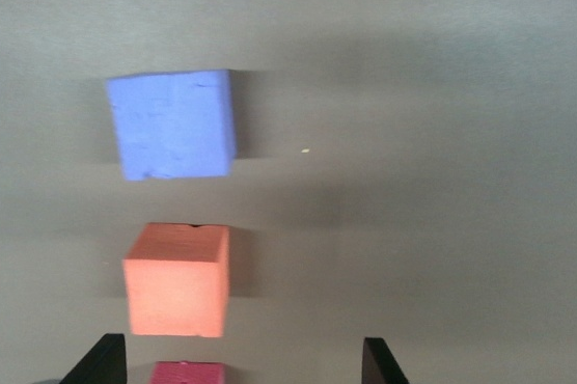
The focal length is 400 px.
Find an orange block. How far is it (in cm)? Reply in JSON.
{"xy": [175, 265], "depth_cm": 26.0}
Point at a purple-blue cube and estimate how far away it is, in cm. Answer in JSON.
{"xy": [173, 117], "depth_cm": 22.5}
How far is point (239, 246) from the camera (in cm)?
31.9
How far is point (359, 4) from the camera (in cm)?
25.6
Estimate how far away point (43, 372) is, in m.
0.366
